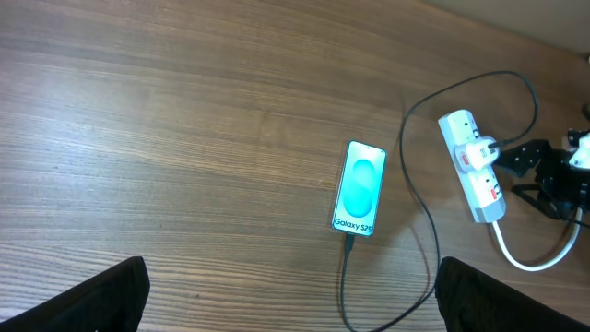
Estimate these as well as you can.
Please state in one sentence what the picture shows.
The picture shows a teal and white rectangular object with a black cable and a white power strip on a brown wooden surface, seen from above a gripper.

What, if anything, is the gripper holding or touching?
The gripper does not appear to be holding or touching anything.

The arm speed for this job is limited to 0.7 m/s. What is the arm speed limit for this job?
The arm speed limit is 0.7 m/s.

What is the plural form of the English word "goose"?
Geese

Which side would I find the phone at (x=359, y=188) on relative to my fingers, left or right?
right

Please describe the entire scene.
A brown wooden surface holds a teal and white rectangular object labelled "Galaxy S25", with a black cable running from its lower end. To the right is a white power strip with a white plug in it, and beside it is a tangled black object at the edge of the view. Two dark gripper fingers are visible at the lower corners.

